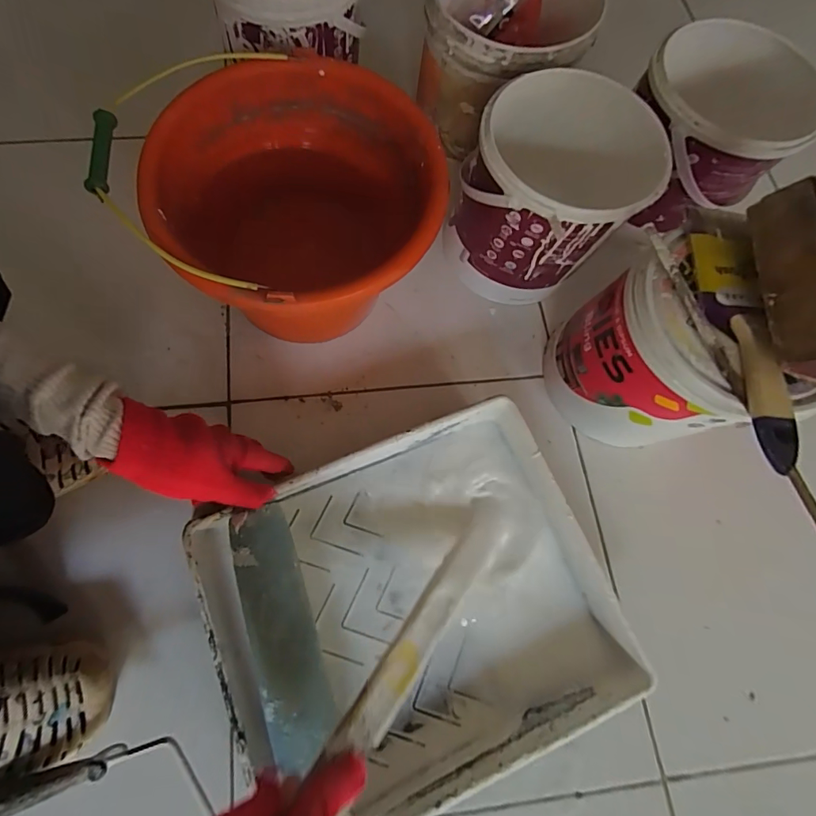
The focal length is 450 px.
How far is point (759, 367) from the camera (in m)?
0.34
